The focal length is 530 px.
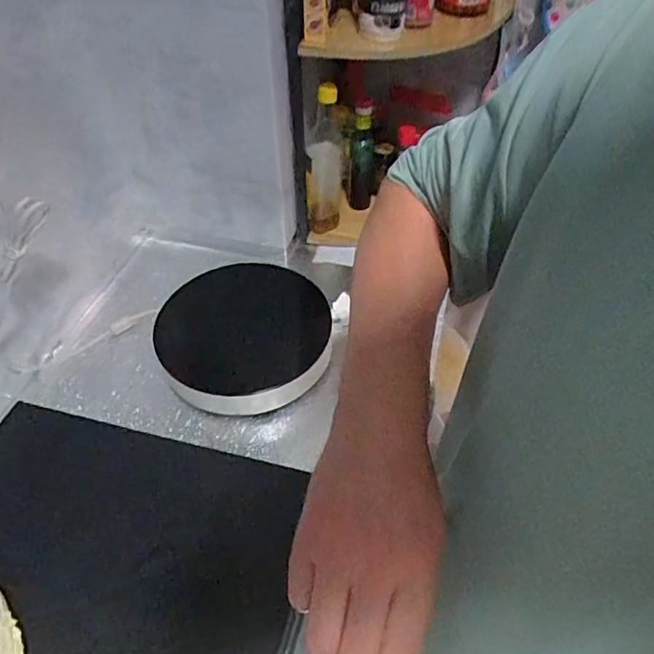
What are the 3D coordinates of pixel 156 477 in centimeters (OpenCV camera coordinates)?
(-18.8, 16.6, 58.1)

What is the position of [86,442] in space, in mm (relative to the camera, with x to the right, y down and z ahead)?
(-277, 133, 608)

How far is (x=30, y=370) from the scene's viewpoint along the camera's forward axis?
0.76 metres

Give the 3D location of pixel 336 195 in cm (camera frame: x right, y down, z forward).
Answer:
(1.8, -24.4, 98.4)

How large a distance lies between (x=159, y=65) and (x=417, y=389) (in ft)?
2.11

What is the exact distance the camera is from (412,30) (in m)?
0.75

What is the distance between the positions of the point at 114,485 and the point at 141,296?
0.41m

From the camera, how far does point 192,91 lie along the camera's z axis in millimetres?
781

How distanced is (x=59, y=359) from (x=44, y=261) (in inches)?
5.79

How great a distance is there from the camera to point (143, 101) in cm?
79.2

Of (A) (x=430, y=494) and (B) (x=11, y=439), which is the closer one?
(A) (x=430, y=494)

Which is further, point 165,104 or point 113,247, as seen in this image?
point 113,247

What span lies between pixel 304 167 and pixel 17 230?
1.500ft

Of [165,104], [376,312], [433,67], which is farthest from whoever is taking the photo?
[433,67]

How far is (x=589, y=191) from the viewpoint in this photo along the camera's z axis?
0.829 feet

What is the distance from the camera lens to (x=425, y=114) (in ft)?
3.24

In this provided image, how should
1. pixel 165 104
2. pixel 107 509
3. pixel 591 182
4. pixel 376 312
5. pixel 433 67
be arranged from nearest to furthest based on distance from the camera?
pixel 591 182 < pixel 376 312 < pixel 107 509 < pixel 165 104 < pixel 433 67

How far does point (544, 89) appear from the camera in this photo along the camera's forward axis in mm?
281

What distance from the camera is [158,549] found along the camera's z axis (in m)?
0.54

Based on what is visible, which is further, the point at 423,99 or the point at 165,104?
the point at 423,99

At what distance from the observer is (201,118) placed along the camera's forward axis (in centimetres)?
82.8

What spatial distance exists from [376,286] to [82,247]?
2.206 ft

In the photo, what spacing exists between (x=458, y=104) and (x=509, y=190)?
787mm
